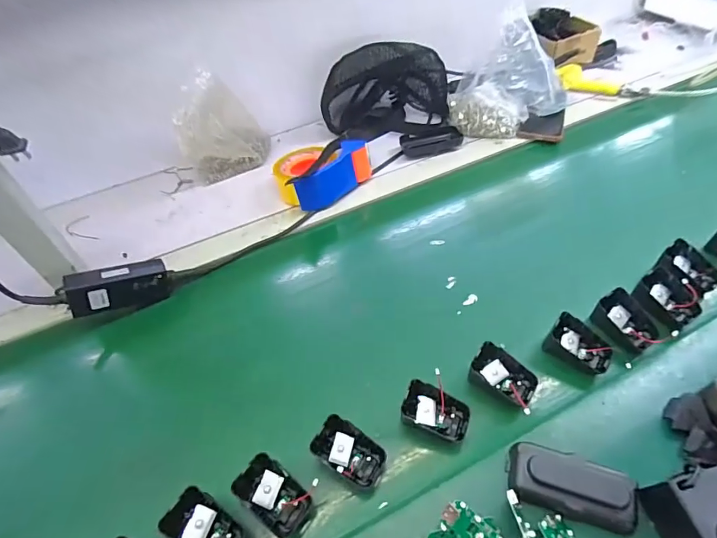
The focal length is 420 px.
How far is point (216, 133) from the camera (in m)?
0.687
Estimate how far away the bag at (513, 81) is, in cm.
72.0
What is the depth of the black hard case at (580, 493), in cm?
38.0
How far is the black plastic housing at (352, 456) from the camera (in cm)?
41.0
